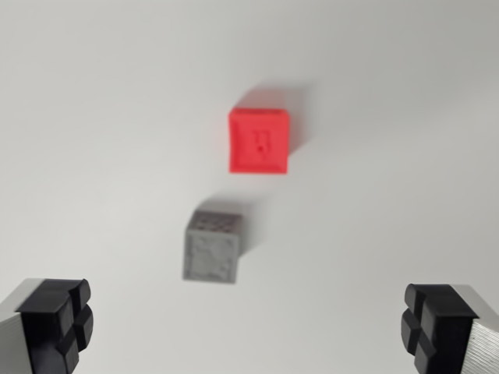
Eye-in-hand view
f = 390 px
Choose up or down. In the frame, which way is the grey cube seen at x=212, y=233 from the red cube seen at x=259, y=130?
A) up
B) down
B
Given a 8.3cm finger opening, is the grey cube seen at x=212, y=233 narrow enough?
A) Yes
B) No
A
